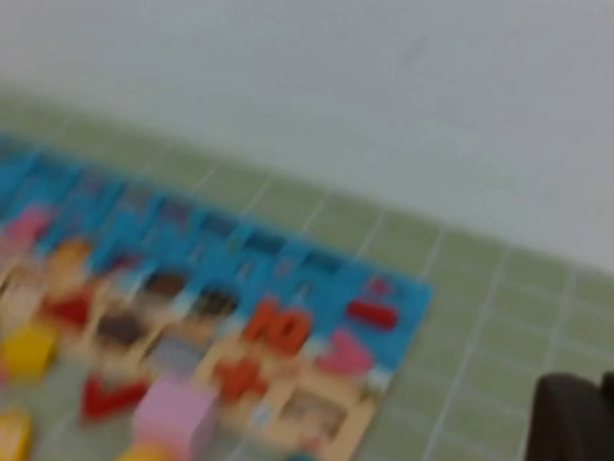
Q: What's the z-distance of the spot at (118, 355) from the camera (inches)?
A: 20.7
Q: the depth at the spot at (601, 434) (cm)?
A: 9.8
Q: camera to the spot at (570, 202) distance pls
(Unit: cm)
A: 64.6
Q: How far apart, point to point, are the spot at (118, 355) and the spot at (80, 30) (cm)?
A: 33.9
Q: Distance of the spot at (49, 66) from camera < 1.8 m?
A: Yes
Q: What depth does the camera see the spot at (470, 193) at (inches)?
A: 26.6
